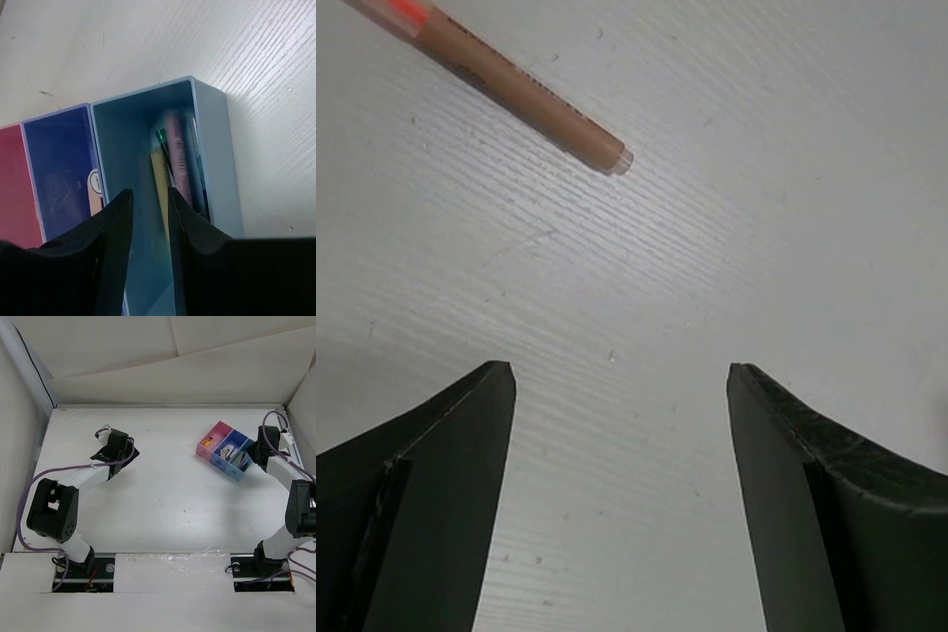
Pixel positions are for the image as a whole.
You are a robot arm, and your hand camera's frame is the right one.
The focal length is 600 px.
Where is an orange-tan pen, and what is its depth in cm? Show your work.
Pixel: (493, 74)
Edge pixels: (444, 67), (470, 31)
Apparent size = sqrt((470 - 444)^2 + (67 - 31)^2) = 44 px
Real size ≈ 1.4 cm
Distance from the camera = focal length * real size / apparent size = 600 * 1.4 / 44 = 19.1 cm
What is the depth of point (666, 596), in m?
0.265
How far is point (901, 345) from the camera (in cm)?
31.9
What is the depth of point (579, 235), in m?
0.220
